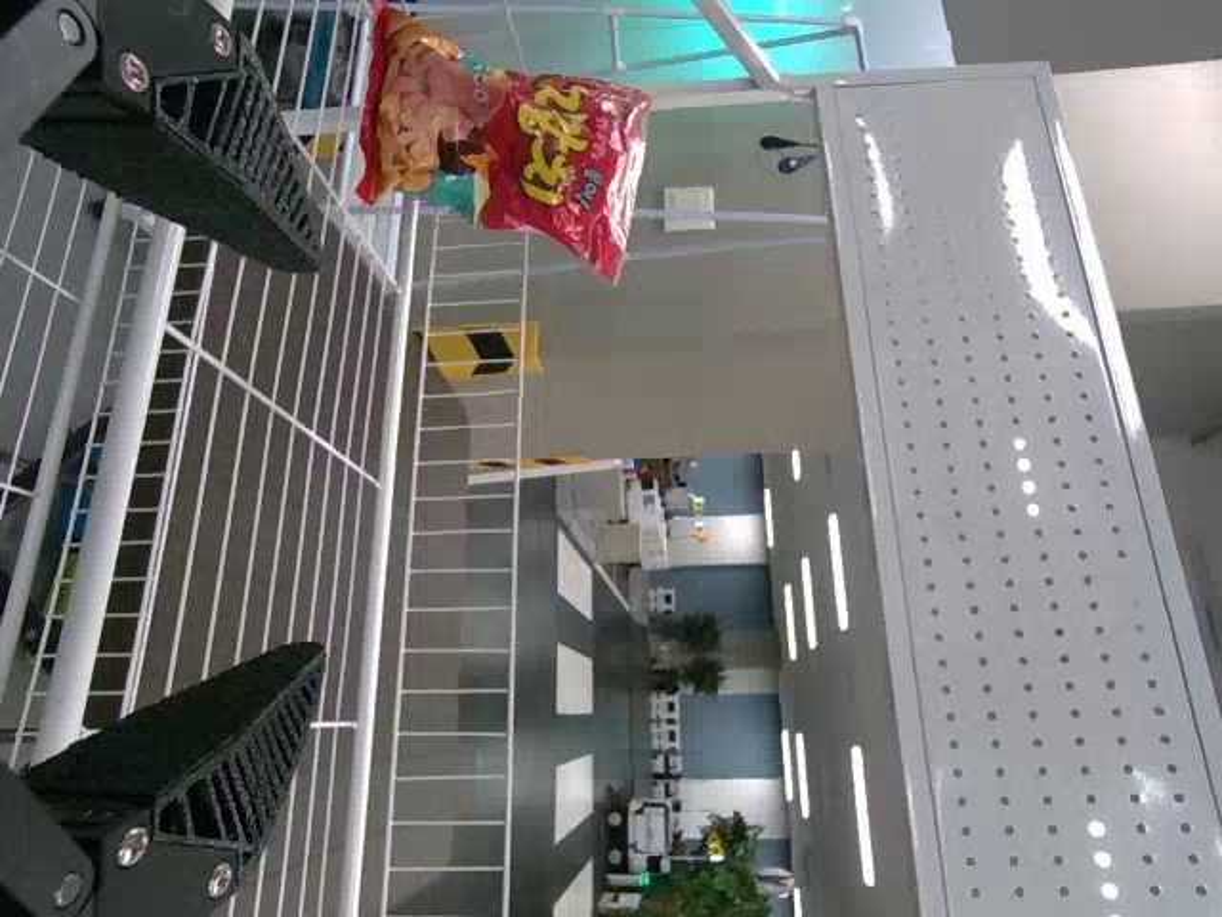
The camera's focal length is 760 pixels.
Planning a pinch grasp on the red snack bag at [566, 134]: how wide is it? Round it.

~0.11 m

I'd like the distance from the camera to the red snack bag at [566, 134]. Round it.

~0.54 m

